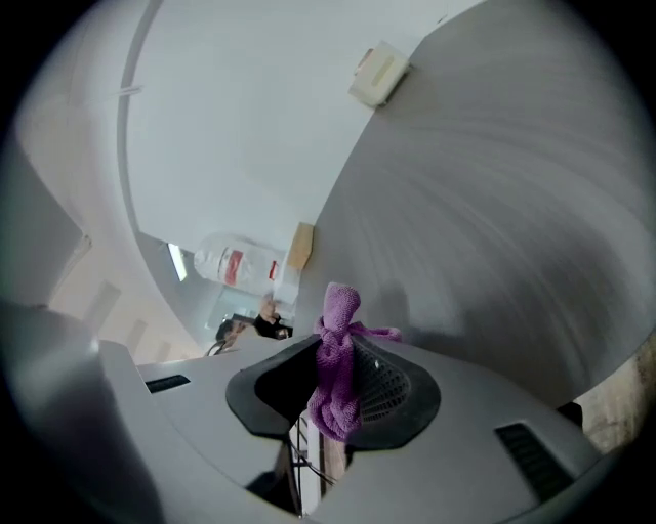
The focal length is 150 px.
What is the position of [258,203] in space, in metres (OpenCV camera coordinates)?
(-0.378, -0.286, 0.714)

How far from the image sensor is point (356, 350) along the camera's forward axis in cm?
9.1

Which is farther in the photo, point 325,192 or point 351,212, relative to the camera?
point 325,192

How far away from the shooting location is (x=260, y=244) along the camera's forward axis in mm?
883

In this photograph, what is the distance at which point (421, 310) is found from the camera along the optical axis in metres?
0.12

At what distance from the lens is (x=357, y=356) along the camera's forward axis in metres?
0.09

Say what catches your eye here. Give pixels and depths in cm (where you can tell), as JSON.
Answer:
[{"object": "small pale block", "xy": [381, 73]}, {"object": "cloth", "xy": [337, 358], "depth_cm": 8.9}]

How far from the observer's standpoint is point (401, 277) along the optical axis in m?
0.16

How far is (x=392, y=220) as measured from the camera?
20.2 centimetres

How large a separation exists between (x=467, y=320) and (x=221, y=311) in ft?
15.67

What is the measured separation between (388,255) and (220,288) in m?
4.77

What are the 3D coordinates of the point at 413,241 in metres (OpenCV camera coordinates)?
(0.086, -0.020, 0.155)

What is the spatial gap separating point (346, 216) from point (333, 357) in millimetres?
341

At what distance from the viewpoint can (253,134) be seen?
19.59 inches

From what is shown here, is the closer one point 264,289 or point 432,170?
point 432,170

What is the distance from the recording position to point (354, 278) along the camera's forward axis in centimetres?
25.0

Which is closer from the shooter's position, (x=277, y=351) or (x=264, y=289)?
(x=277, y=351)

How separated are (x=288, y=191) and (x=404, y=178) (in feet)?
2.04
